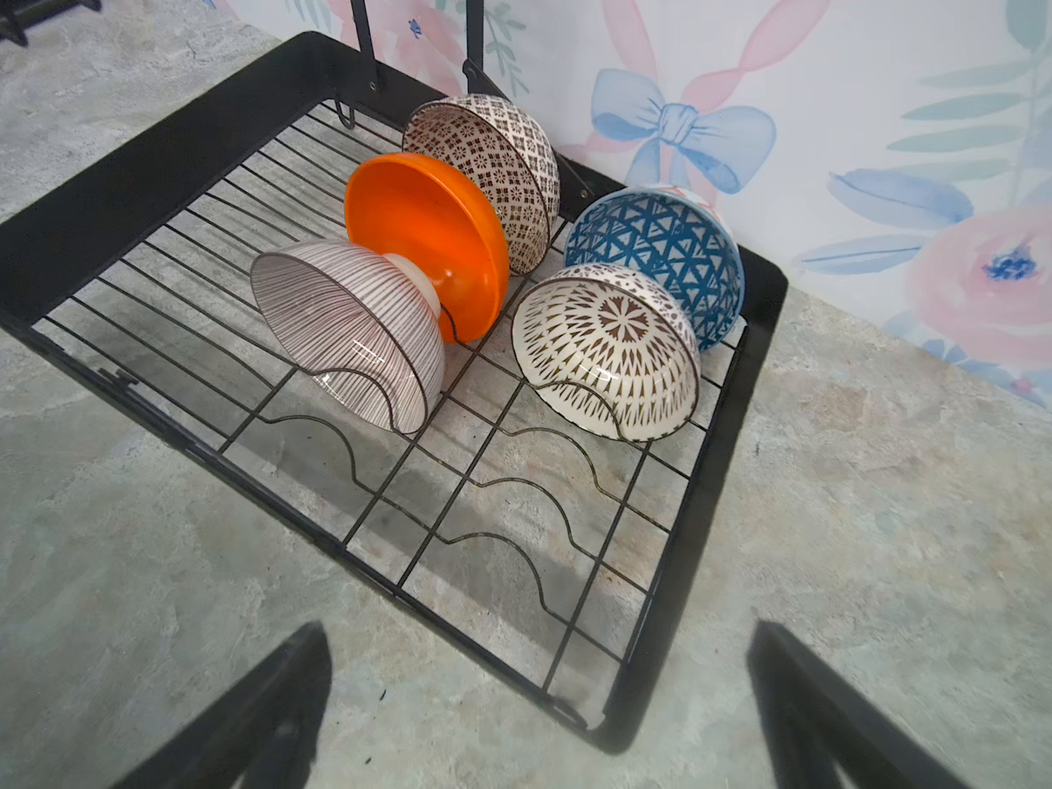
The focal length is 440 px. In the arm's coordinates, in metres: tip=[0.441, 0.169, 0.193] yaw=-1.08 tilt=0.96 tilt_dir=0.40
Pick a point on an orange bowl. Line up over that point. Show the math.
Orange bowl: pixel (415, 209)
Spot straight below the gripper: (497, 645)
Error right in the image ≈ -0.064 m
Error up in the image ≈ 0.225 m
Image right, in the arm's axes = (cos(yaw), sin(yaw)) = (cos(-1.08), sin(-1.08)) = (0.471, -0.882)
Image up, in the arm's axes = (-sin(yaw), cos(yaw)) = (0.882, 0.471)
Move = error right · image right + error up · image up = -0.064 · (0.471, -0.882) + 0.225 · (0.882, 0.471) = (0.168, 0.162) m
Target = tip + move = (0.441, 0.169) + (0.168, 0.162) = (0.609, 0.331) m
Length of the move = √(0.168² + 0.162²) = 0.233 m
Lined up before moving (within 0.02 m)? 0.233 ≥ 0.02, so no
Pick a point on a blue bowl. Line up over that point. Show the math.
Blue bowl: pixel (647, 231)
Spot straight below the gripper: (497, 645)
Error right in the image ≈ 0.091 m
Error up in the image ≈ 0.239 m
Image right, in the arm's axes = (cos(yaw), sin(yaw)) = (cos(-1.08), sin(-1.08)) = (0.471, -0.882)
Image up, in the arm's axes = (-sin(yaw), cos(yaw)) = (0.882, 0.471)
Move = error right · image right + error up · image up = 0.091 · (0.471, -0.882) + 0.239 · (0.882, 0.471) = (0.254, 0.032) m
Target = tip + move = (0.441, 0.169) + (0.254, 0.032) = (0.695, 0.201) m
Length of the move = √(0.254² + 0.032²) = 0.256 m
Lined up before moving (within 0.02 m)? 0.256 ≥ 0.02, so no
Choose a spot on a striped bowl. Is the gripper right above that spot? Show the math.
Striped bowl: pixel (375, 305)
Spot straight below the gripper: (497, 645)
Error right in the image ≈ -0.065 m
Error up in the image ≈ 0.128 m
Image right, in the arm's axes = (cos(yaw), sin(yaw)) = (cos(-1.08), sin(-1.08)) = (0.471, -0.882)
Image up, in the arm's axes = (-sin(yaw), cos(yaw)) = (0.882, 0.471)
Move = error right · image right + error up · image up = -0.065 · (0.471, -0.882) + 0.128 · (0.882, 0.471) = (0.082, 0.118) m
Target = tip + move = (0.441, 0.169) + (0.082, 0.118) = (0.523, 0.287) m
Length of the move = √(0.082² + 0.118²) = 0.144 m
Lined up (within 0.02 m)? 0.144 ≥ 0.02, so no
